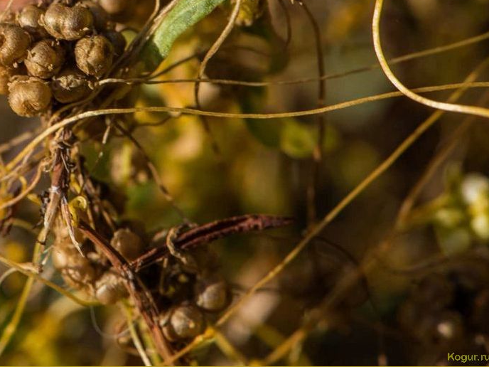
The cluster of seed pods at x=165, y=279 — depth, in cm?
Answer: About 7.7 cm.
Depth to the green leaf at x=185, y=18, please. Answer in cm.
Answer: About 7.3 cm.
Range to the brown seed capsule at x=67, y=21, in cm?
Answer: About 7.2 cm.
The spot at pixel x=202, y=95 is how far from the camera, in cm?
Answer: About 8.5 cm.
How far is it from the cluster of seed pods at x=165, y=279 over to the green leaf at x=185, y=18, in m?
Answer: About 0.017 m.
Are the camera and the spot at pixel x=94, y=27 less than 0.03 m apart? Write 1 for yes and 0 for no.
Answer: 0
